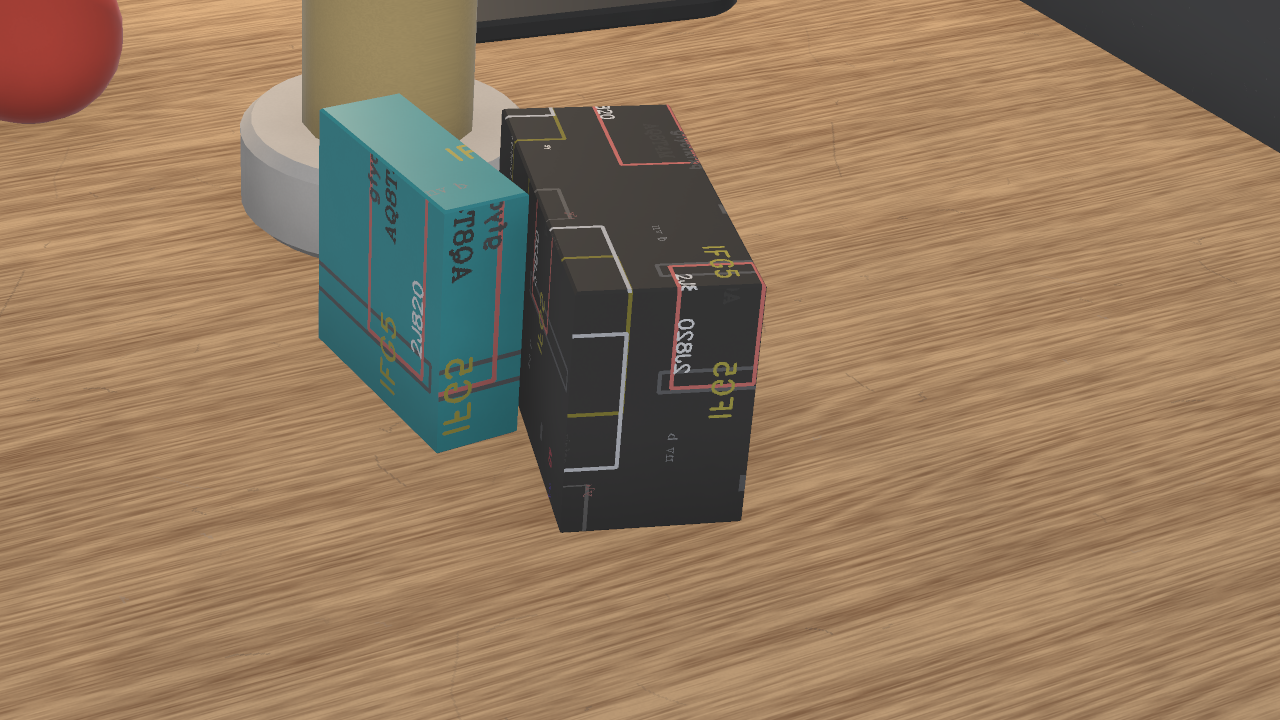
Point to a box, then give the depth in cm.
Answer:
(632, 320), 68.4 cm

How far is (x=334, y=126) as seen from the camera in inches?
29.80

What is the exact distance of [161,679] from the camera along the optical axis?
0.65m

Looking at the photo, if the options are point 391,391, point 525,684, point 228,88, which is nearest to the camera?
point 525,684

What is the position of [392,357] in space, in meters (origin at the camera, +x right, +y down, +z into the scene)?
(-0.078, -0.001, 0.760)

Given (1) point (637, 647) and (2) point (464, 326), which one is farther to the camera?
(2) point (464, 326)

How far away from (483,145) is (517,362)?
0.451 feet

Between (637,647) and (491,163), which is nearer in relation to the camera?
(637,647)

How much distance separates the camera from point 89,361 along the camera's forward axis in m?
0.78

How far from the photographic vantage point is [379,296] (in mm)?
758

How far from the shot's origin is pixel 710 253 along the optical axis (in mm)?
702

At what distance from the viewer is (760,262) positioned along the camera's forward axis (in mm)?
875

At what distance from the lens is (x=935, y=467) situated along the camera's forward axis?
764 mm

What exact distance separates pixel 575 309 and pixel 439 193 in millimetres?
67

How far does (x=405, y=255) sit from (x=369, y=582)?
106 millimetres

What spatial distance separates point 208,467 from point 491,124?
0.660ft

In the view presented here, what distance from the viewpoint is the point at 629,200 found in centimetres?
72.8

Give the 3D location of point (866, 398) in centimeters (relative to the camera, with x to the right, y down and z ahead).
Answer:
(7.5, 1.3, 79.7)
